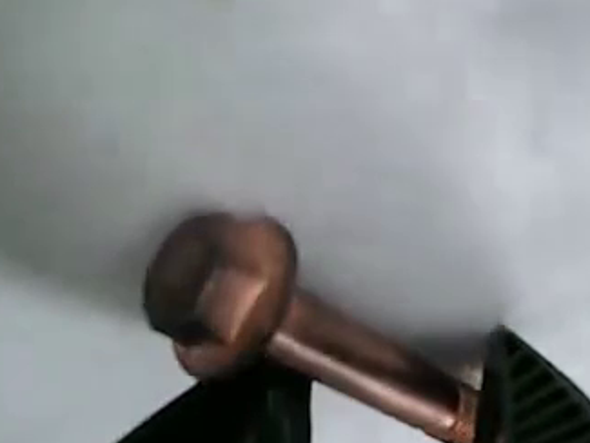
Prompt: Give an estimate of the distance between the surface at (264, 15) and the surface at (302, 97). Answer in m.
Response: Approximately 0.012m

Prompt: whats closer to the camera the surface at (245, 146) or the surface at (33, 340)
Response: The surface at (245, 146)

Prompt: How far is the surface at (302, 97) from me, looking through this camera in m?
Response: Approximately 0.104m

